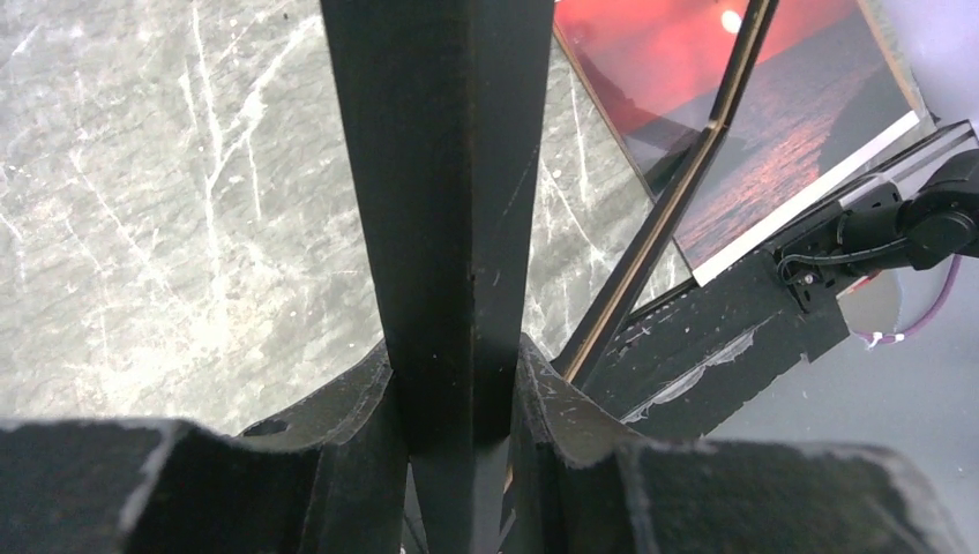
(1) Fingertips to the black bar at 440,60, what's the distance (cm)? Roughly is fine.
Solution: 10
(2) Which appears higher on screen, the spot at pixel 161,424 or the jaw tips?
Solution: the jaw tips
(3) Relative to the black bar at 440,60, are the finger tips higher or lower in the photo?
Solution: lower
